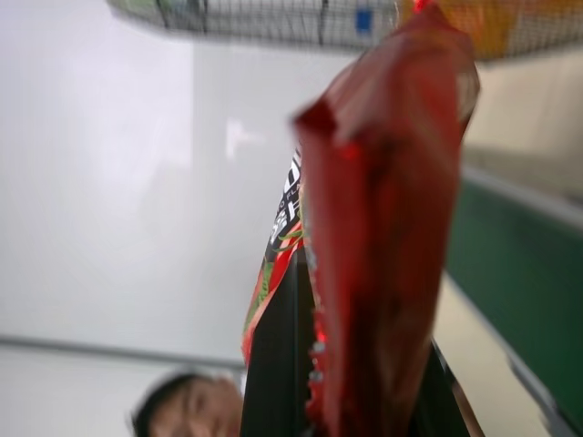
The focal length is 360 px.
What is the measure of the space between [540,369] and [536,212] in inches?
3.23

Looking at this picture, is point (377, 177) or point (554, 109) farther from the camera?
point (554, 109)

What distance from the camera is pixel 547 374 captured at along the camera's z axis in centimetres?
17.1

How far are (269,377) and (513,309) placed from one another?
0.190m

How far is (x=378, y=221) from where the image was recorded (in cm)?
5.7

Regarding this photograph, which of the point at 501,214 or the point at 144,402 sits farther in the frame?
the point at 144,402

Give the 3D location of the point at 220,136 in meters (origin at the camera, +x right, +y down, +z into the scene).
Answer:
(-0.169, -0.201, 0.857)

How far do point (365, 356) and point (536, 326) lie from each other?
0.172 metres

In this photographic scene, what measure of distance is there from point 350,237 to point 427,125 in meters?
0.024

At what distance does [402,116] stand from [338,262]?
2.7 centimetres

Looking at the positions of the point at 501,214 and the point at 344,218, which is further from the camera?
the point at 501,214

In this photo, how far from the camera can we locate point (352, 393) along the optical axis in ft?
0.192

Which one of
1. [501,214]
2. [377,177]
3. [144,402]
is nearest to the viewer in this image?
[377,177]

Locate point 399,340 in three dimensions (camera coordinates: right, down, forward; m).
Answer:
(0.018, 0.020, 0.058)

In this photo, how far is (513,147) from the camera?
0.356 m

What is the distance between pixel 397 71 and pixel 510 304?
0.620 feet

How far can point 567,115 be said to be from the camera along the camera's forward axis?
28.7 centimetres

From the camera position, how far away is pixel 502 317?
0.210 metres

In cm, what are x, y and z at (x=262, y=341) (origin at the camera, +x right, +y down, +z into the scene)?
(-0.6, 2.3, 6.9)

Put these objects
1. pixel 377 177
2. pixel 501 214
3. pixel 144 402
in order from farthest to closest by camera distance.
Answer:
pixel 144 402, pixel 501 214, pixel 377 177

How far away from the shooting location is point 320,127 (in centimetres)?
6.5

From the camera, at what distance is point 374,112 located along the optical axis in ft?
0.201

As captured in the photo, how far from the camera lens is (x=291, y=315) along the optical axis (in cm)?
7.1
